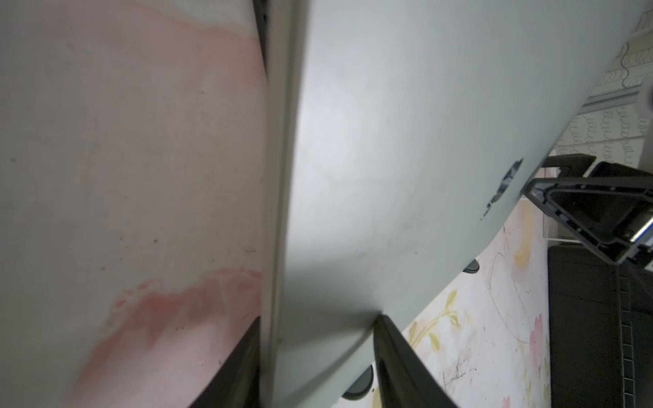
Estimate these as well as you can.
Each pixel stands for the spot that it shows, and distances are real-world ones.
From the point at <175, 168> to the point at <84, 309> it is 2.2 inches.
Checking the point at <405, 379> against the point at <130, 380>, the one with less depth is the point at <405, 379>.
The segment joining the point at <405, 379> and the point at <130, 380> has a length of 4.0 inches.
